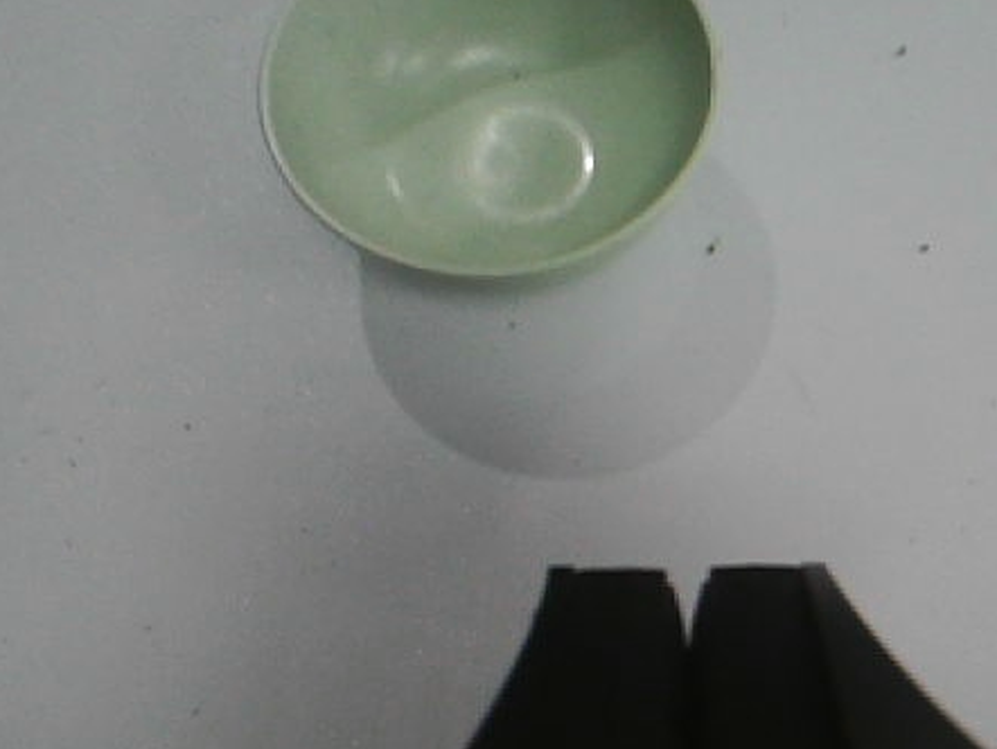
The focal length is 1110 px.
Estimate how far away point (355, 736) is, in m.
0.320
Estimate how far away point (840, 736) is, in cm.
8.5
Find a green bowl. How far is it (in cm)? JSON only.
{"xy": [490, 77], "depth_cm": 40.0}
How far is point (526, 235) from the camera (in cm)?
37.7
